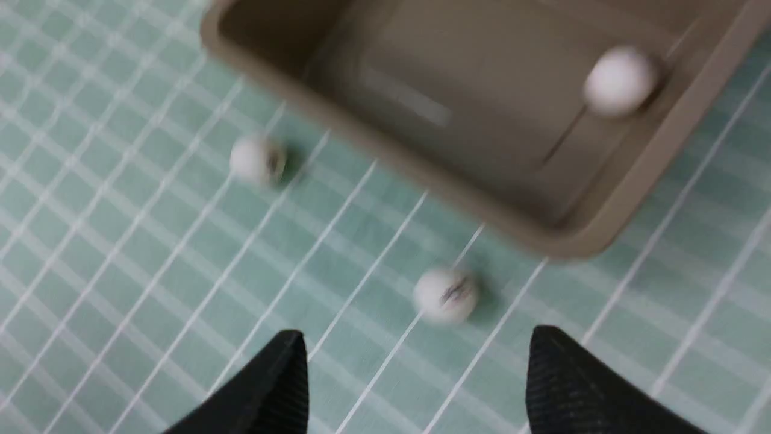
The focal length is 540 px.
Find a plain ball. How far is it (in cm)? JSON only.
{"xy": [622, 80], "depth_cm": 38.5}
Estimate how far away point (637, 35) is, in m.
0.404
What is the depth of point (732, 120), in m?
0.393
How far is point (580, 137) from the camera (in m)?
0.413
